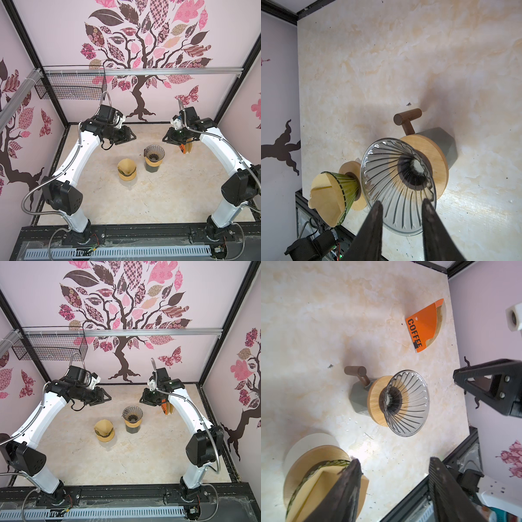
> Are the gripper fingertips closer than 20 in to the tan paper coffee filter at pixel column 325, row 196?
yes
